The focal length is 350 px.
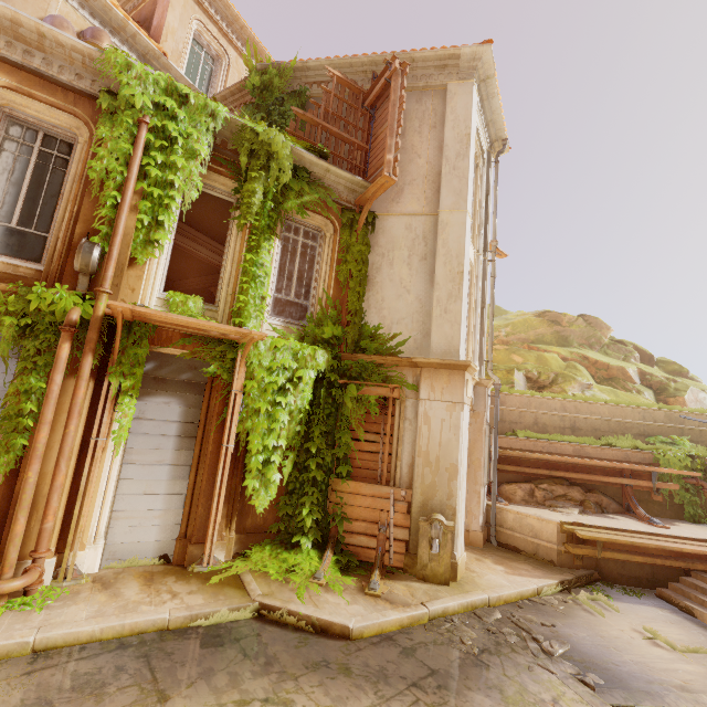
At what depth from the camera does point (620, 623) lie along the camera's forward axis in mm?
6605

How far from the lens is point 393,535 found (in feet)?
24.9

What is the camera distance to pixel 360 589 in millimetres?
6426

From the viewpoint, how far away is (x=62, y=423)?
18.9 ft

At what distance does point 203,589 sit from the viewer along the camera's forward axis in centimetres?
587

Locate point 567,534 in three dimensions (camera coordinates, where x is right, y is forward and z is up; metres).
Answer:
(5.26, 8.70, -4.44)

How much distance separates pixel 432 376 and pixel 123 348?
617 cm

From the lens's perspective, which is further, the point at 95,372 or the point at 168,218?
the point at 168,218

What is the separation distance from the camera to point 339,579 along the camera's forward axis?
666 centimetres

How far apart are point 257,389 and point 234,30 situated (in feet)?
46.1

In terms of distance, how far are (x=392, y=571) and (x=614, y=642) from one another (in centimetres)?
385

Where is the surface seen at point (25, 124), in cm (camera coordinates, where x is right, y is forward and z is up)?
(-600, 648, 420)

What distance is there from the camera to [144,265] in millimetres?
6840

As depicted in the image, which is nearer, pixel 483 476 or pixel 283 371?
pixel 283 371

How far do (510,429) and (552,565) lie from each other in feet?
16.0

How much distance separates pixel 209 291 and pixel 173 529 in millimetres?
10520

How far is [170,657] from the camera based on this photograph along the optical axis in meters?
4.47

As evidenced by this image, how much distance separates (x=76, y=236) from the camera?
6.07m

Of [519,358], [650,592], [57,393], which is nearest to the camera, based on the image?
[57,393]

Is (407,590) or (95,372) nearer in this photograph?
(95,372)

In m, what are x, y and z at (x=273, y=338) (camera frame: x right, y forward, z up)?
(-1.75, 7.72, 0.33)

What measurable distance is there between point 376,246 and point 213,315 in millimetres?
4405

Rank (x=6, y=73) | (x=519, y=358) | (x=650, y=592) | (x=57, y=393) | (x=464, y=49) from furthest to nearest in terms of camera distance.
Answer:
(x=519, y=358)
(x=464, y=49)
(x=650, y=592)
(x=6, y=73)
(x=57, y=393)
